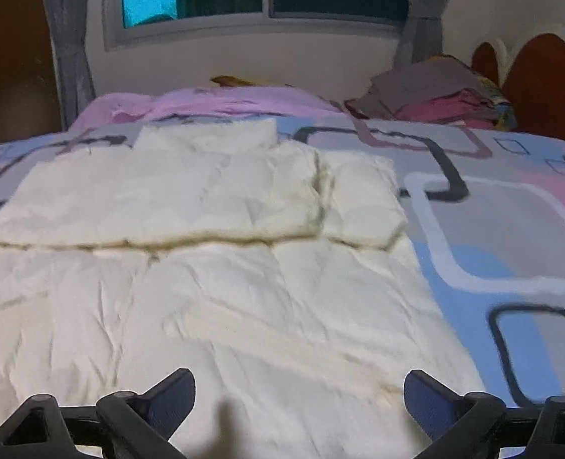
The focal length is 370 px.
Operator: How far back from the lens is the red-brown headboard seen at x=546, y=84 in centimeters? Reply in plain English.
Robot: The distance between the lens and the red-brown headboard seen at x=546, y=84 is 117cm.
Operator: Of the surface at x=27, y=80 and the pink blanket seen at x=211, y=104, which one is farther from the camera? Reply in plain English.
Robot: In terms of distance to the camera, between the pink blanket seen at x=211, y=104 and the surface at x=27, y=80 the larger belongs to the surface at x=27, y=80.
Operator: What's the camera depth reading for the surface at x=184, y=29 in centimeters? Reply in plain English.
Robot: In this image, the depth of the surface at x=184, y=29 is roughly 180cm.
